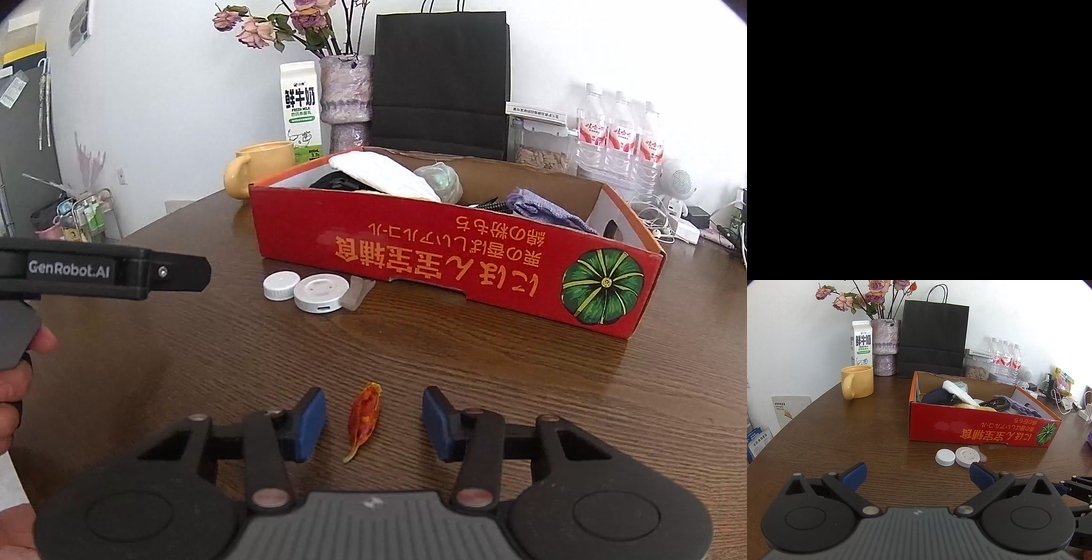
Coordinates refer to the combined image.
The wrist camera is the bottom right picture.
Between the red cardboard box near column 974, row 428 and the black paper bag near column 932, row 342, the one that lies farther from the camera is the black paper bag.
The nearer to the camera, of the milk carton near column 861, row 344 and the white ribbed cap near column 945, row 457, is the white ribbed cap.
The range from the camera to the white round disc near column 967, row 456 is 24 cm.
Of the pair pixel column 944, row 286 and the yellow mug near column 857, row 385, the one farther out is pixel column 944, row 286.
